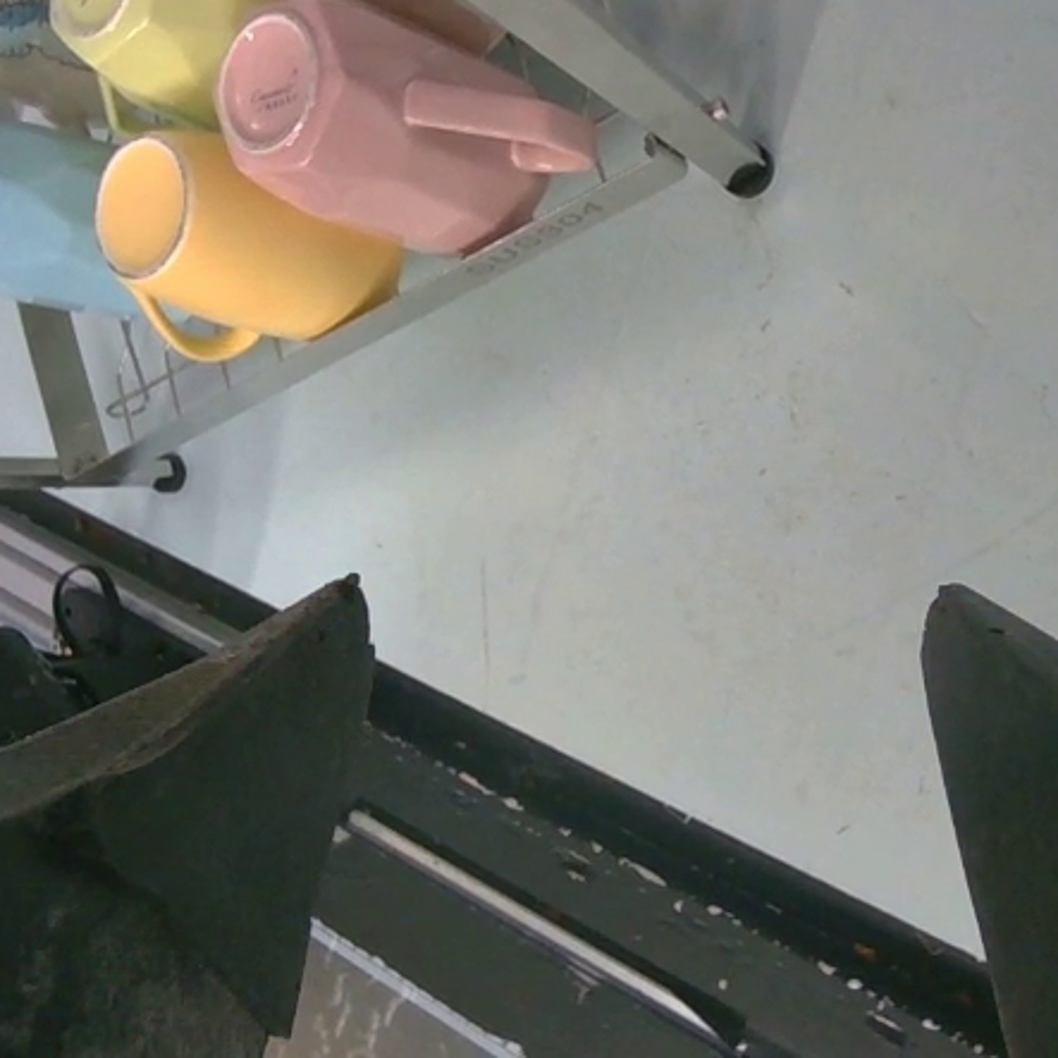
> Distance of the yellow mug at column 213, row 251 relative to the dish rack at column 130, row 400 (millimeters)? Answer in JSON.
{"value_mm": 205}
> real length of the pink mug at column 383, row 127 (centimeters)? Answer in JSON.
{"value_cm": 12.3}
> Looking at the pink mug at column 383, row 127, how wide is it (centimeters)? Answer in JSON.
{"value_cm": 7.2}
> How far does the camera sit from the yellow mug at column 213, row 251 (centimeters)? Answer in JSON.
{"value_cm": 38.6}
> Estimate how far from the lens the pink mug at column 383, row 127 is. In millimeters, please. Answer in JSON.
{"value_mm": 349}
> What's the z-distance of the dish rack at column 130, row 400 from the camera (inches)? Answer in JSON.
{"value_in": 21.7}
